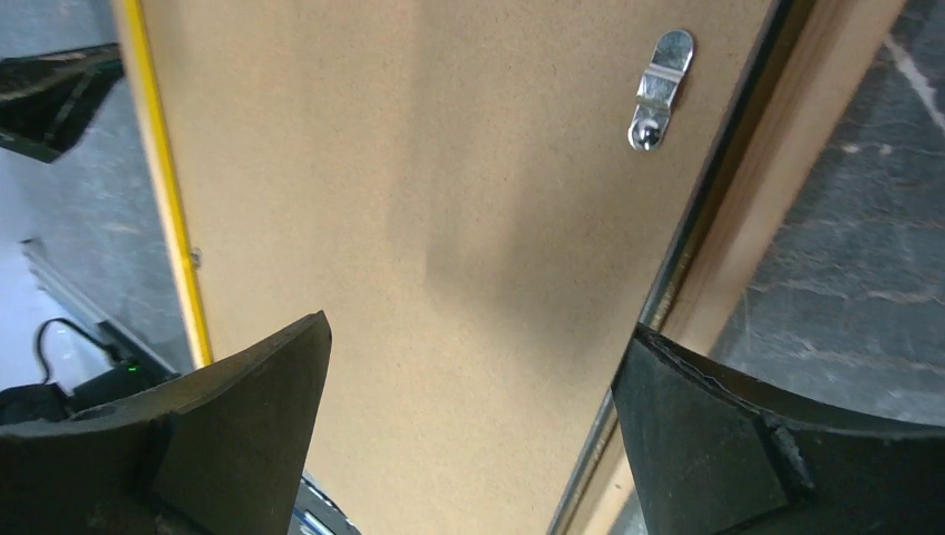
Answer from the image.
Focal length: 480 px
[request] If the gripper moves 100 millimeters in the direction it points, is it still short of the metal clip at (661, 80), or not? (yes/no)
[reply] no
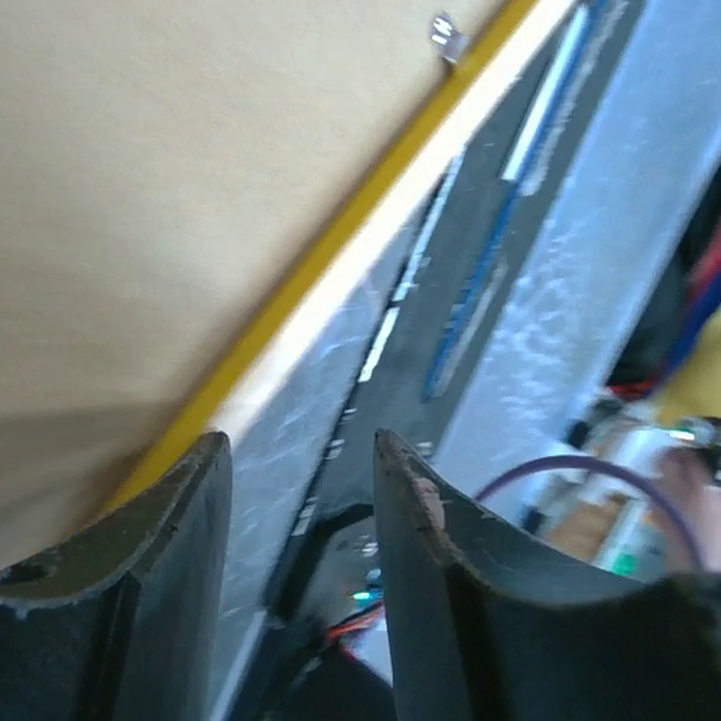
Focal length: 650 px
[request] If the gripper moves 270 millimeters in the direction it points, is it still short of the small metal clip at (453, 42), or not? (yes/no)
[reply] no
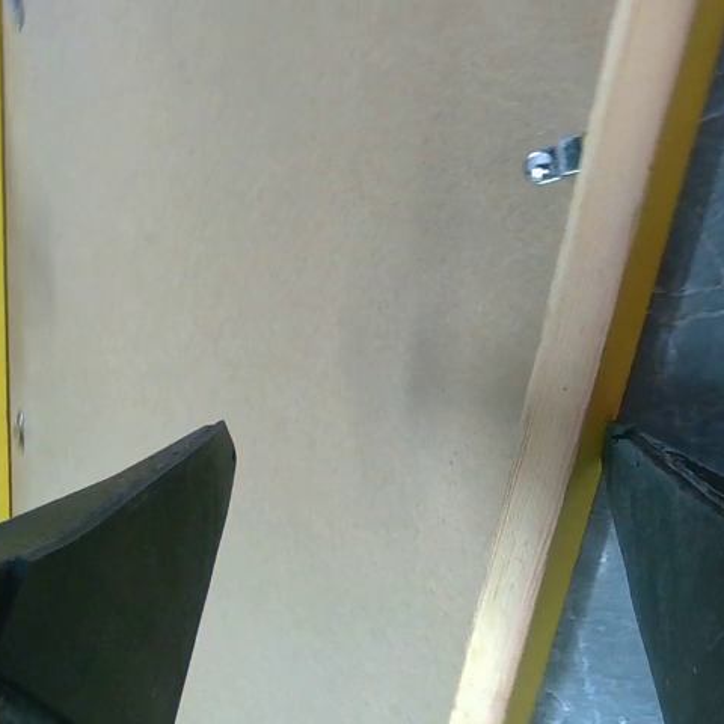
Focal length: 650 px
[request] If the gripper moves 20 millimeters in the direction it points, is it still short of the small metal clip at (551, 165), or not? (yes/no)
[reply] yes
